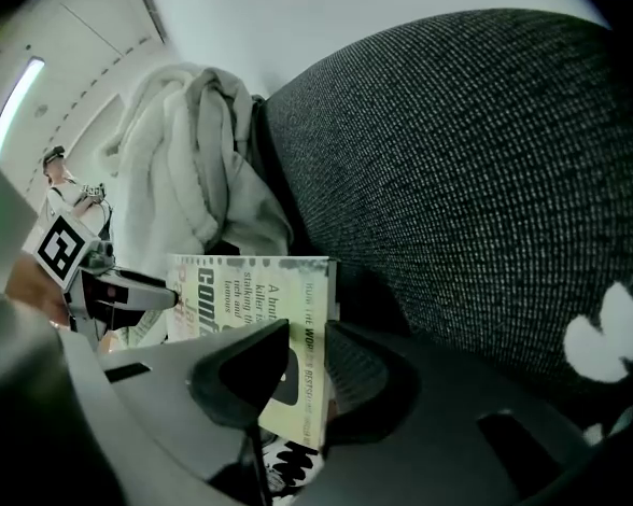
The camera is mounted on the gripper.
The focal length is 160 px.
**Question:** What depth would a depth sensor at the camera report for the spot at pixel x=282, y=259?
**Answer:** 12.2 cm.

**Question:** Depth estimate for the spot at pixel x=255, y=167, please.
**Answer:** 28.7 cm.

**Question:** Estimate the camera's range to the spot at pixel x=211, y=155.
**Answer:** 22.2 cm.

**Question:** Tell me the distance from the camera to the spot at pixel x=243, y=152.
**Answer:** 25.6 cm.

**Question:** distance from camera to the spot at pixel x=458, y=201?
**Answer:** 5.8 cm.

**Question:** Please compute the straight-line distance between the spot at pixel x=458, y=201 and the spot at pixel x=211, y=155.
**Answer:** 33.0 cm.

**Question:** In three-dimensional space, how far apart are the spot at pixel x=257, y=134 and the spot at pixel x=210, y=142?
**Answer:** 9.3 cm.

